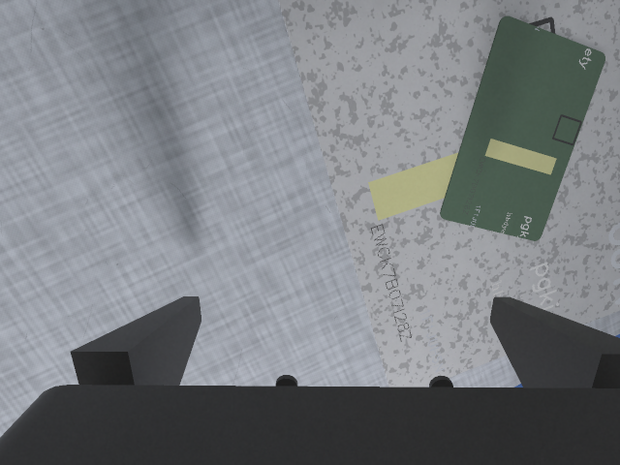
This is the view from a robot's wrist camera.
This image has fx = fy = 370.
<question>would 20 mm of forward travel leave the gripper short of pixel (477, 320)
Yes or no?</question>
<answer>Yes.</answer>
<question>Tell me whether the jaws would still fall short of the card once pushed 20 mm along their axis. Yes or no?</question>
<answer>Yes.</answer>
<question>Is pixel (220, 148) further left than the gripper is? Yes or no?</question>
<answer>Yes.</answer>
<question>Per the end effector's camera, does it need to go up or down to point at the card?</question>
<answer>Up.</answer>
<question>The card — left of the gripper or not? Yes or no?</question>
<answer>No.</answer>
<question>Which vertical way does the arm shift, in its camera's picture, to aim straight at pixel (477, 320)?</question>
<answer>Down.</answer>
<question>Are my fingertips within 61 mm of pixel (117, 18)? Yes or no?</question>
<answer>No.</answer>
